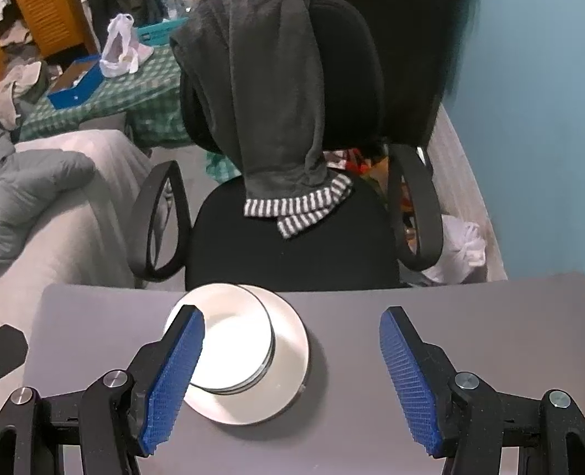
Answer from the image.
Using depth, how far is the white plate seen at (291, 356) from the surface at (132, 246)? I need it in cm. 38.5
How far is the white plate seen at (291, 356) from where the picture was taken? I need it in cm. 35.1
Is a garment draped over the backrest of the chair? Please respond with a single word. Yes
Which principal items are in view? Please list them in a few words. Bowl, plate, table, chair, draped garment, bed, gripper fingers
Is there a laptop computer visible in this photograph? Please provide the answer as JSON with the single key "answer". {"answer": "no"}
